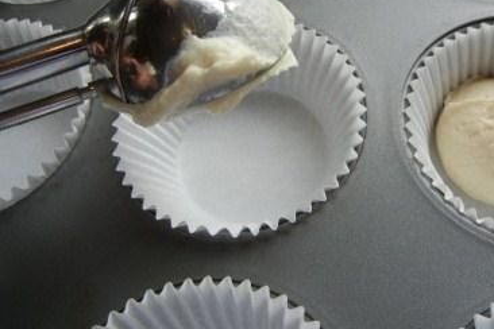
how long the white paper cupcake liner near x=251, y=150 in real life
Answer:
Around 7.3 cm, longest side.
I'm curious how long the scoop of batter near x=223, y=57 is.
Answer:
Around 4.1 cm long.
Let me check the distance from the white paper cupcake liner near x=251, y=150 to the scoop of batter near x=223, y=57.
Answer:
Best guess: 7.9 cm.
